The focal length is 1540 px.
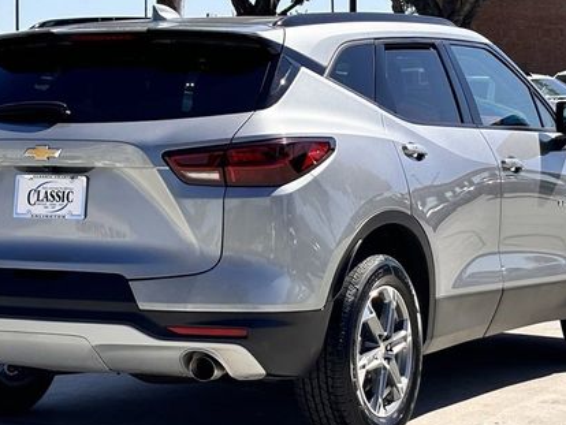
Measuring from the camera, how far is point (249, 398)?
7.62m

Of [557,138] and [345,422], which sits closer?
[345,422]

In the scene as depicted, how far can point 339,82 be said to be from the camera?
21.2ft

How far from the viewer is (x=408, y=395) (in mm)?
6561

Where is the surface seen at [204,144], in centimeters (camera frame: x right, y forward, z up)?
(-30, 580, 26)

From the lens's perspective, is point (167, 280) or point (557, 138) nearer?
point (167, 280)

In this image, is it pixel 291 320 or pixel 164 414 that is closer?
pixel 291 320

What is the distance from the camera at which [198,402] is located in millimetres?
7574

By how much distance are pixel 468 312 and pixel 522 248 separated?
593mm

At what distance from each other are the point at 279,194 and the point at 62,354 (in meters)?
1.06

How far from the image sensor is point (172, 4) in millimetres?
23961

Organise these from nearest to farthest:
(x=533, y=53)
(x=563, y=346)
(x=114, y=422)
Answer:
(x=114, y=422), (x=563, y=346), (x=533, y=53)

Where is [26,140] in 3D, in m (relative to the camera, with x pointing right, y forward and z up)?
(-1.02, 6.08, 0.29)

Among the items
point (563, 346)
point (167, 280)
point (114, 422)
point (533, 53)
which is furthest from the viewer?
point (533, 53)

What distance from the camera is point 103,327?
228 inches

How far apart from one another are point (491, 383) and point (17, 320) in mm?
2978

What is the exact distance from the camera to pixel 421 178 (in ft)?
21.9

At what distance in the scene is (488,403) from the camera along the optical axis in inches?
293

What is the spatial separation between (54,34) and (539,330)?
15.1ft

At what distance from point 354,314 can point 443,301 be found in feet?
2.93

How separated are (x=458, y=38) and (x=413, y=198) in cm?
134

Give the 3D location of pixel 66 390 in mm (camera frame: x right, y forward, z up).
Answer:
(-1116, 7909, -915)

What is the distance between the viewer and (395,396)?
6505 mm
